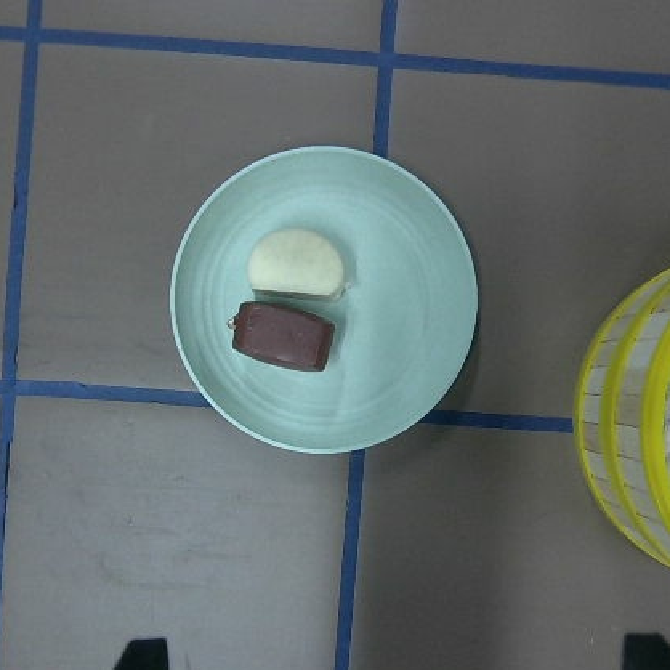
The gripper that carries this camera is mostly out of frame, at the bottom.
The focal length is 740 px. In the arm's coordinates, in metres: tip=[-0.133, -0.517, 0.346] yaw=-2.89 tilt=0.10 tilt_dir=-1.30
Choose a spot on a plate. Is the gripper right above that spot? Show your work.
Plate: at (404, 313)
Going straight down, the gripper lands at: (352, 469)
Error right in the picture ≈ 0.037 m
Error up in the picture ≈ 0.107 m
Picture right, in the arm's axes = (cos(yaw), sin(yaw)) = (cos(-2.89), sin(-2.89)) = (-0.969, -0.249)
Picture up, in the arm's axes = (-sin(yaw), cos(yaw)) = (0.249, -0.969)
Move = error right × picture right + error up × picture up = 0.037 × (-0.969, -0.249) + 0.107 × (0.249, -0.969) = (-0.009, -0.113) m
Goal = tip + move = (-0.133, -0.517) + (-0.009, -0.113) = (-0.142, -0.630) m
Distance to move = √((-0.009)² + (-0.113)²) = 0.113 m
Lined up (within 0.02 m)? 0.113 ≥ 0.02, so no
